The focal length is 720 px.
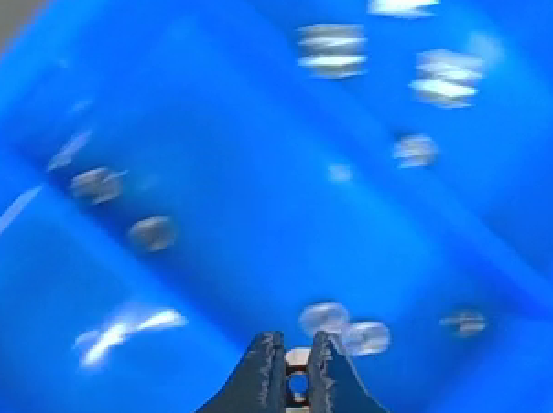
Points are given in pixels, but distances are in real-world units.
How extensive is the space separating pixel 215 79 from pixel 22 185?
84mm

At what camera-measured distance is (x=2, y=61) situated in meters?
0.202

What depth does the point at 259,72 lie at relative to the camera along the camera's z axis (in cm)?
28.5

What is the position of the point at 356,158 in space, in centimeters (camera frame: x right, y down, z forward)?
(3.2, -1.9, 28.6)

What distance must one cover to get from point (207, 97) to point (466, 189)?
0.364 ft

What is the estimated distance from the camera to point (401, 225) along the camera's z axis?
29.0 centimetres

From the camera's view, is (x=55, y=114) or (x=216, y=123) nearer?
(x=55, y=114)

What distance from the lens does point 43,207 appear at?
280 mm

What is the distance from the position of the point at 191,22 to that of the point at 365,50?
70mm

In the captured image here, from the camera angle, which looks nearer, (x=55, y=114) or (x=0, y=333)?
(x=55, y=114)

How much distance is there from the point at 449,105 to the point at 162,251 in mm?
130

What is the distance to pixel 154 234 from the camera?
28.2 cm

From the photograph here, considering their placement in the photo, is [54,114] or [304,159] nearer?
[54,114]

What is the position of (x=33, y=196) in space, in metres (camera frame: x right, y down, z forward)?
(-0.094, -0.004, 0.279)

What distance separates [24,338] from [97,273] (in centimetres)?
3.8

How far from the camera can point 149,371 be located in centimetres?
27.9

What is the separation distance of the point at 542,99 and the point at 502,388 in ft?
0.406

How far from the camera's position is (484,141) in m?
0.295

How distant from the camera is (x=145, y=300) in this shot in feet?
0.919

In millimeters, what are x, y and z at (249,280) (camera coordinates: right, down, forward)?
(-10, 30, 284)

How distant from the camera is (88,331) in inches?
10.95
